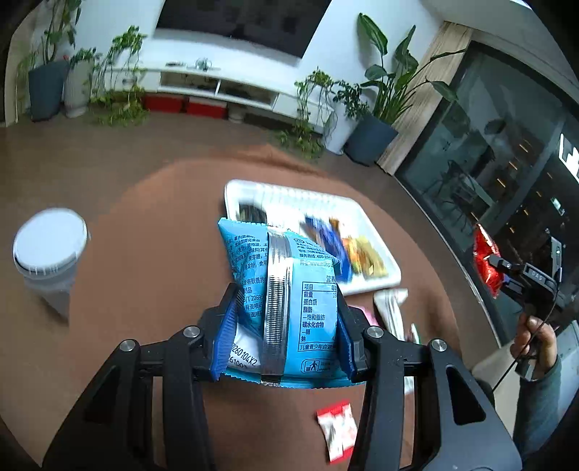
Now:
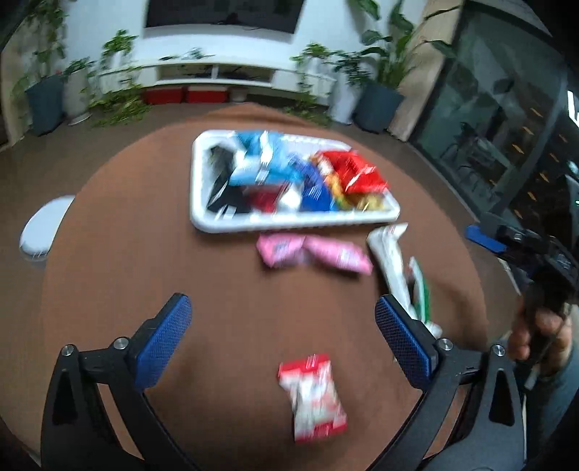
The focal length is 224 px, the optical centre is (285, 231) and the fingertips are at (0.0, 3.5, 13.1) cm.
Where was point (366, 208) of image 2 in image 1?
[372, 271]
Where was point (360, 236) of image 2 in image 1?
[369, 297]
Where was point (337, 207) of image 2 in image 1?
[352, 273]
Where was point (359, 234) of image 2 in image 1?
[368, 296]
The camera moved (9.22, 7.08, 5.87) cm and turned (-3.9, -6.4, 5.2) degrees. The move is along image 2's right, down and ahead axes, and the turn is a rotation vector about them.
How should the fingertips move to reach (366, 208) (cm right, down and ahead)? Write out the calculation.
Same point in image 1: (372, 271)
Lens distortion: too large to triangulate
Depth ≈ 34.0 cm
Right of the camera ≈ 12.9 cm
Down from the camera ≈ -3.6 cm
Offset = (right, down, depth) - fingertips = (12.9, -3.6, 34.0) - (0.0, 3.5, 13.1) = (12.9, -7.1, 20.9) cm
Would the fingertips close on that exact spot? no
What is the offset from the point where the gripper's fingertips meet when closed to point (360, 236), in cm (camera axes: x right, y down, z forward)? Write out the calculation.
Same point in image 1: (369, 297)
Lens distortion: too large to triangulate
Depth ≈ 32.2 cm
Right of the camera ≈ 11.3 cm
Down from the camera ≈ 0.7 cm
Offset = (right, down, depth) - fingertips = (11.3, 0.7, 32.2) - (0.0, 3.5, 13.1) = (11.3, -2.8, 19.1) cm
Would the fingertips close on that exact spot? no
